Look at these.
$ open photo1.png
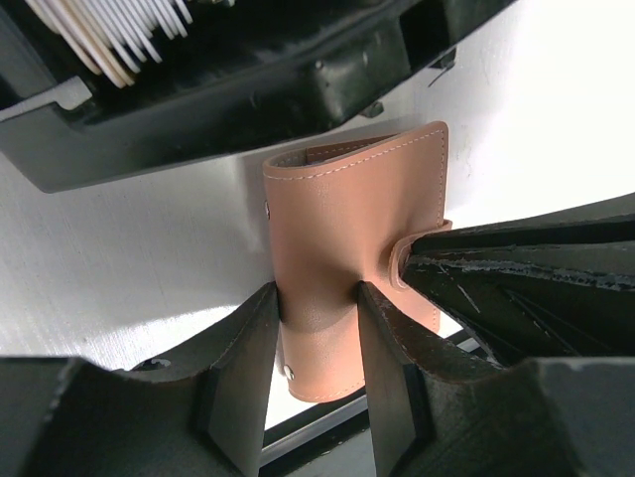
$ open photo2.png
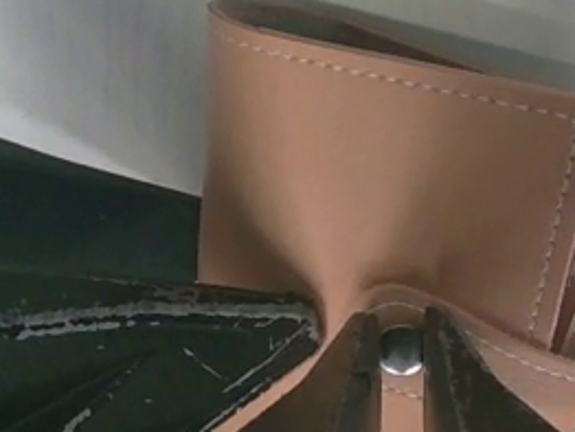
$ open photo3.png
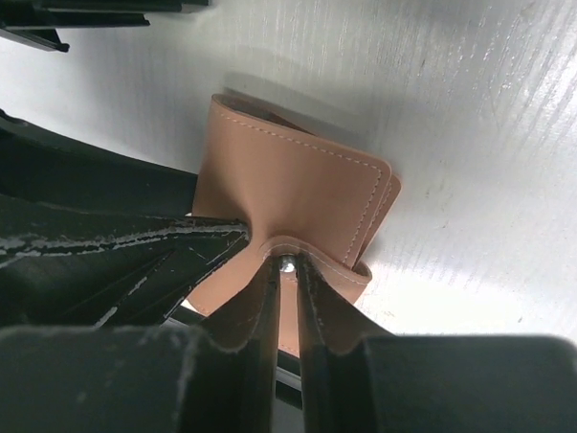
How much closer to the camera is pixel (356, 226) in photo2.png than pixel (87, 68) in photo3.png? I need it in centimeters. 2.5 centimeters
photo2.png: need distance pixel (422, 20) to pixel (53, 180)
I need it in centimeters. 7.3 centimeters
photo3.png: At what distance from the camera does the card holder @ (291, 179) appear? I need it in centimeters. 13.6 centimeters
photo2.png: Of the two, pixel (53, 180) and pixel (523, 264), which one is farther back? pixel (53, 180)
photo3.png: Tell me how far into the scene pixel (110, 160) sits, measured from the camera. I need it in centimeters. 13.8 centimeters
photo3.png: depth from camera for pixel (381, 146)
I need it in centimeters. 13.5 centimeters
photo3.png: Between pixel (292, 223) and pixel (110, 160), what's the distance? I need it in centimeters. 7.1 centimeters
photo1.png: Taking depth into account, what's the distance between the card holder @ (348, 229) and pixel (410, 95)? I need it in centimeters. 5.7 centimeters
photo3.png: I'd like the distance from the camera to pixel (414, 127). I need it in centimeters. 12.7 centimeters
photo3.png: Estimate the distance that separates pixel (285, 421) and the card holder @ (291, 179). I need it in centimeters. 16.4 centimeters
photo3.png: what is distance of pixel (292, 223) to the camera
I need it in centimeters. 14.5 centimeters
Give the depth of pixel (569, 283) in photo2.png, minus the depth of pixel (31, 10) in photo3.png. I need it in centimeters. 6.0 centimeters
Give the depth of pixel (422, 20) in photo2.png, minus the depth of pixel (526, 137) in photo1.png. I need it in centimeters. -3.8 centimeters
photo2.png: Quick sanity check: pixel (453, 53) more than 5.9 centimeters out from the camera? yes
